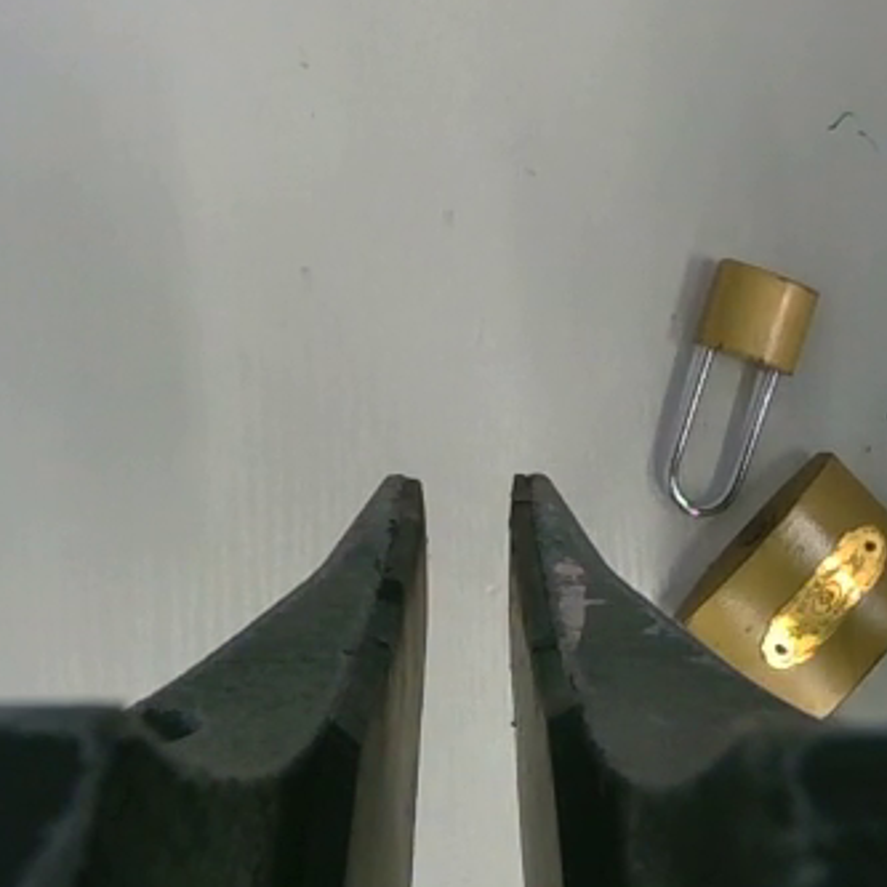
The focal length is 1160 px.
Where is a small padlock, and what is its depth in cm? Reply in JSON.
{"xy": [757, 312], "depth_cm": 32.8}
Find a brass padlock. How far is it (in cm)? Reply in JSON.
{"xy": [813, 592], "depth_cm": 32.4}
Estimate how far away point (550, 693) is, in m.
0.083
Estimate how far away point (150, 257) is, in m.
0.313
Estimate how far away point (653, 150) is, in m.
0.339
